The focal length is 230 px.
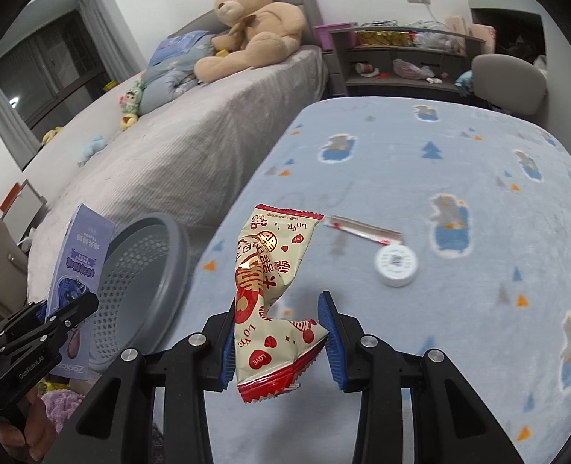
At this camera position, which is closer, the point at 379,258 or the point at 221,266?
the point at 379,258

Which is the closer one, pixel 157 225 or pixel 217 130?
pixel 157 225

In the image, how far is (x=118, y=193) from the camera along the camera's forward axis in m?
0.40

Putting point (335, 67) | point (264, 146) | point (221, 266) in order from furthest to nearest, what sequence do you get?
point (335, 67), point (264, 146), point (221, 266)

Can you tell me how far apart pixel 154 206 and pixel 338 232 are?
41.2cm

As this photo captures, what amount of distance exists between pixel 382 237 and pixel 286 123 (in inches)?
32.72

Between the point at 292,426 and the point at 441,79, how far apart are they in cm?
148.0

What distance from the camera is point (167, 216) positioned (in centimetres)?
31.0

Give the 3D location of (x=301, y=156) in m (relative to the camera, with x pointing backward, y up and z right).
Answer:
(-0.357, 0.122, 0.026)

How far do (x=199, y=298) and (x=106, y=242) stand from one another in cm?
11.9

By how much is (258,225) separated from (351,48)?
4.993 ft

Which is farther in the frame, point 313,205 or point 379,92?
point 379,92

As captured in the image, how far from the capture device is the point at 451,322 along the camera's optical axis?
0.14m

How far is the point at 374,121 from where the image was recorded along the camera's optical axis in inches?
14.84

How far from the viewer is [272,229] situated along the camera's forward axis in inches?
5.41

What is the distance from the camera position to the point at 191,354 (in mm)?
66

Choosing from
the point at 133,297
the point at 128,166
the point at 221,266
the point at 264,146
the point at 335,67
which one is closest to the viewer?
the point at 221,266

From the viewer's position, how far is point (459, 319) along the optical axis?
14.3cm

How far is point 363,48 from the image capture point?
3.390ft

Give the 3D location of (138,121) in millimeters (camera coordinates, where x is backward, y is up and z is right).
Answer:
(-1195, 752, -981)

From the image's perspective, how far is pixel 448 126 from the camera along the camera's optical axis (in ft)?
1.03

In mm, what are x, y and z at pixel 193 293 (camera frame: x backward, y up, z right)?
(-244, -70, -105)

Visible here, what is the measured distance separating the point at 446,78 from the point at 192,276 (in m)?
1.49
